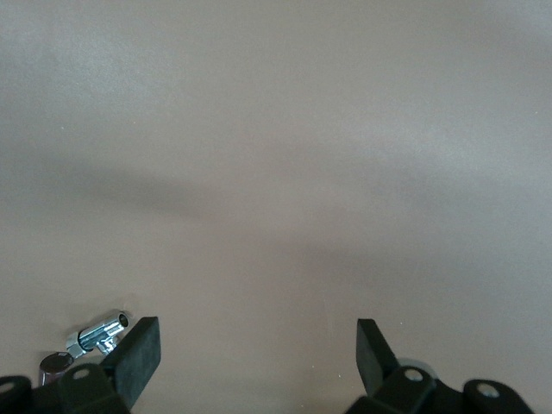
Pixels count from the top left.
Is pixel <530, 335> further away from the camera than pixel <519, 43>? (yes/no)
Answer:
Yes
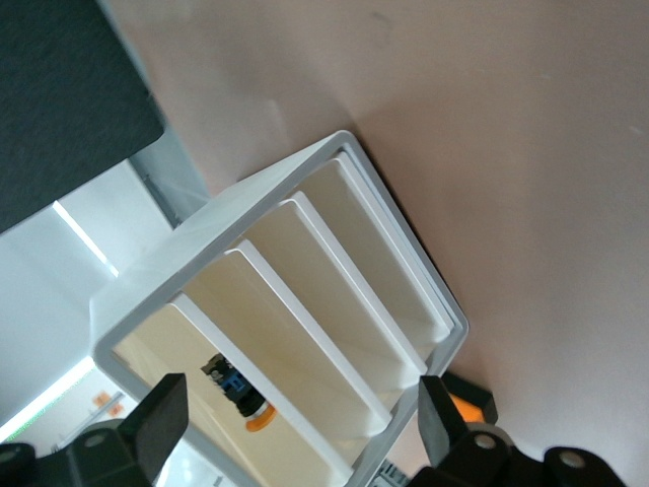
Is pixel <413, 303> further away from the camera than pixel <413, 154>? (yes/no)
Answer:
Yes
